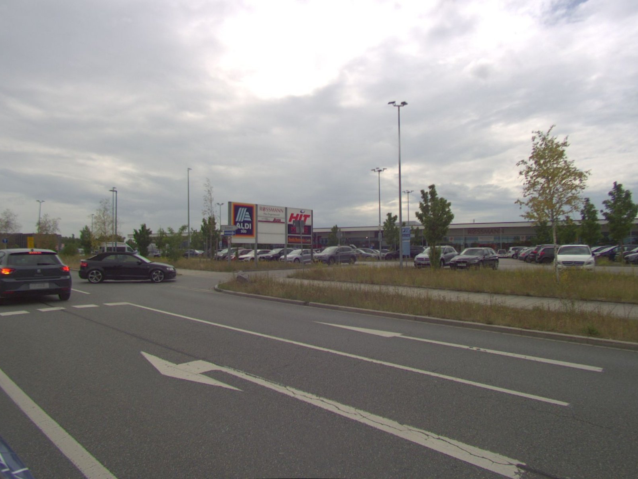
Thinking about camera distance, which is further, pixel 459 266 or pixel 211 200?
pixel 211 200

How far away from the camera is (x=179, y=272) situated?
26734mm

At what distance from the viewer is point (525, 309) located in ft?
32.7

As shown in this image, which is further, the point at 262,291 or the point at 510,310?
the point at 262,291

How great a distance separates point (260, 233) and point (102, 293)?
1576 cm

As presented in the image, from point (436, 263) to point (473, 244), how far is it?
60898mm

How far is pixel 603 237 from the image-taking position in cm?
3751

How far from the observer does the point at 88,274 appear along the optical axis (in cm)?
1715

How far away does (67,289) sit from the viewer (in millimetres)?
10522

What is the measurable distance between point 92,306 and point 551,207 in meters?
14.1

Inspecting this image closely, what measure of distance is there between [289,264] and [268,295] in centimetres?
1612

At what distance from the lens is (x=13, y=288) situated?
9621 mm

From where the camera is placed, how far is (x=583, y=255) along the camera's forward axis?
68.3 ft

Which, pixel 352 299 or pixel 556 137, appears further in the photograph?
pixel 556 137

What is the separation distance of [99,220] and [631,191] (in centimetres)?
5027

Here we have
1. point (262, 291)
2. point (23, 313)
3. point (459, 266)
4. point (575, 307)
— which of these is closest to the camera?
point (23, 313)

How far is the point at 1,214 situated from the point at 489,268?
76157 mm

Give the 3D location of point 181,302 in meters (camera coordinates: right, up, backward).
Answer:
(-3.95, -1.76, -11.25)

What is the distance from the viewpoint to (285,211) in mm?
30579

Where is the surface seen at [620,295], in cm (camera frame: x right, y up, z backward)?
(865, -158, -1181)

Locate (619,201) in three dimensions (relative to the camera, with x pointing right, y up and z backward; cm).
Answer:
(2201, 269, -3016)

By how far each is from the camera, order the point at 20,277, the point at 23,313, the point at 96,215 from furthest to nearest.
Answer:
the point at 96,215
the point at 20,277
the point at 23,313

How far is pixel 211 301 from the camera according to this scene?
1180 cm
